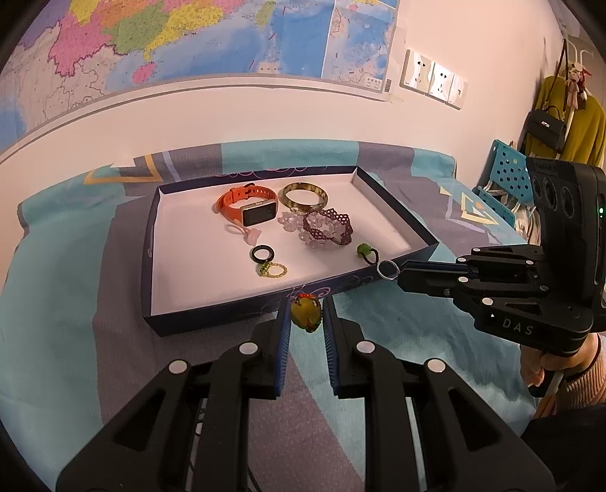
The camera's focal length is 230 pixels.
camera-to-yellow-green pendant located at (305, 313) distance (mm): 119
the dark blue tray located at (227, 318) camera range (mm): 166
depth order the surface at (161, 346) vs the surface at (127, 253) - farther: surface at (127, 253)
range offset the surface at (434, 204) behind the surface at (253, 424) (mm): 254
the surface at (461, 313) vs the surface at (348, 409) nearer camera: surface at (348, 409)
